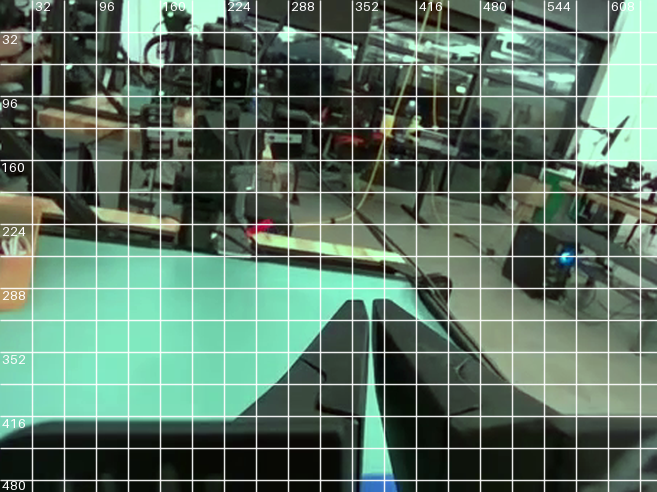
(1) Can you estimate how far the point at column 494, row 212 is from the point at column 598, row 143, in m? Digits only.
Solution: 1.45
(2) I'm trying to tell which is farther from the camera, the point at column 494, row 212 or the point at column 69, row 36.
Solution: point at column 494, row 212
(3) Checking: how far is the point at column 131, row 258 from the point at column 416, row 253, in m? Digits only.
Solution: 3.01
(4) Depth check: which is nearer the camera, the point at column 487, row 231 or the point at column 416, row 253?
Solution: point at column 416, row 253
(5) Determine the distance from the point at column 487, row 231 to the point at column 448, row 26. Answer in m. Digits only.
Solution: 2.00
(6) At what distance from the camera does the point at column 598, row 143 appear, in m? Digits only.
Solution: 3.89
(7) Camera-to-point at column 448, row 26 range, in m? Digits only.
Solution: 4.44
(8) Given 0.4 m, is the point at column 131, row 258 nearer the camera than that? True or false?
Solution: false
